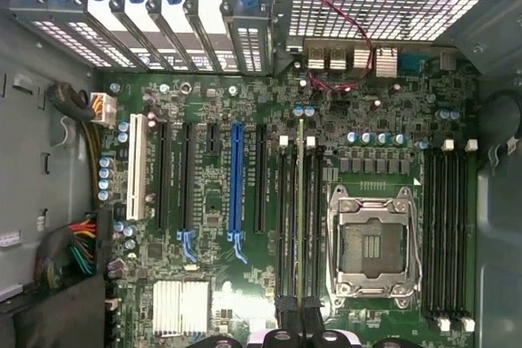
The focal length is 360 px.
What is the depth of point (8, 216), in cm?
20.8
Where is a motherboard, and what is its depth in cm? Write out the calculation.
Position in the image: (252, 190)
Endpoints: (115, 223), (474, 214)
Span in pixels = √((474 − 115)² + (223 − 214)²) = 359 px
Physical span ≈ 30.3 cm
Depth = focal length × physical span / span in pixels = 360 × 30.3 / 359 = 30.4 cm
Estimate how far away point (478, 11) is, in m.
0.217
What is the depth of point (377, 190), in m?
0.305
